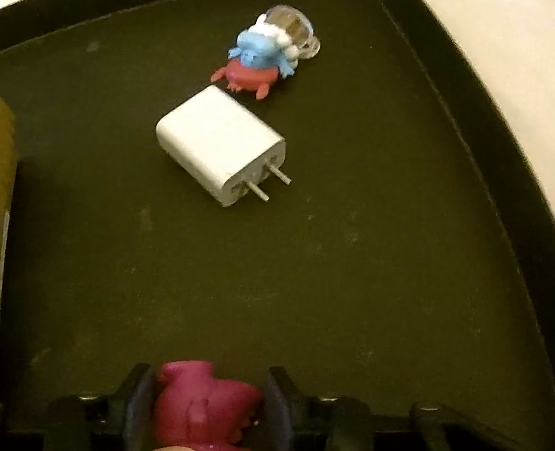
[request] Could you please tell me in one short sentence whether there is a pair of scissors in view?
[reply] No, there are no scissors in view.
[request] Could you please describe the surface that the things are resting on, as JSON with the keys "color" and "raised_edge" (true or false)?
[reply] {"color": "black", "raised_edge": true}
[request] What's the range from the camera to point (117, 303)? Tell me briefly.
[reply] Close to 6.8 inches.
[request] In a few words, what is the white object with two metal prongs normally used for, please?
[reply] Charging electronic devices.
